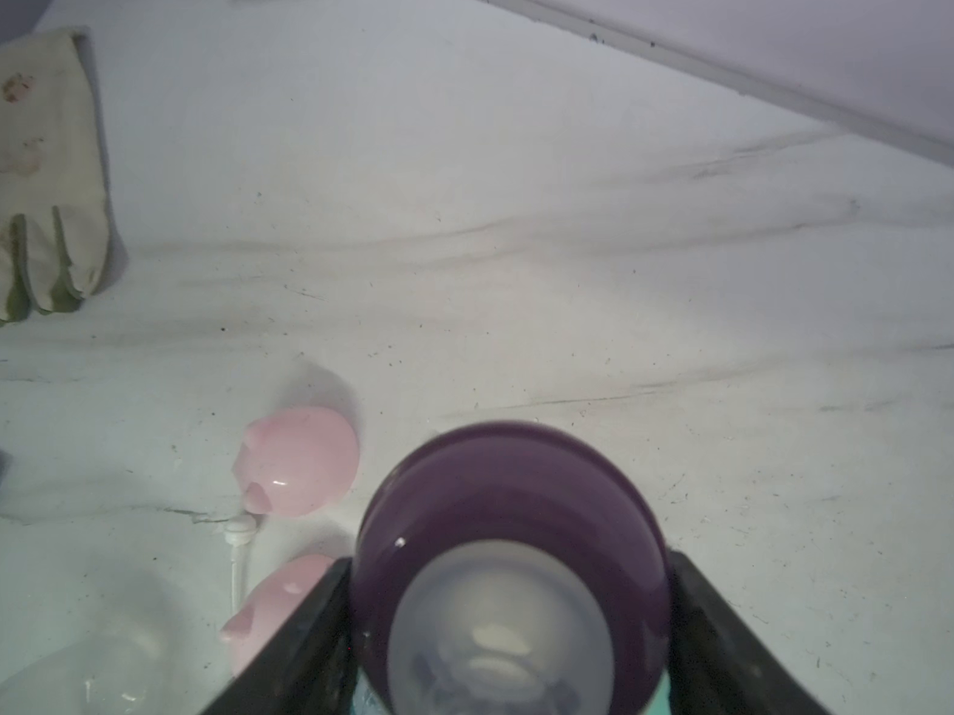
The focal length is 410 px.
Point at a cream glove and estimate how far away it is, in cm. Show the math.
Location: (29, 241)
Edges: (21, 319), (40, 34)
Apparent size = √((40 - 21)² + (319 - 34)²) = 286 px
Physical size ≈ 24.5 cm
Depth = focal length × physical size / apparent size = 410 × 24.5 / 286 = 35.1 cm
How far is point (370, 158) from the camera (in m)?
0.33
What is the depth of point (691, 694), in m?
0.06
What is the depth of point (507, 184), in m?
0.31
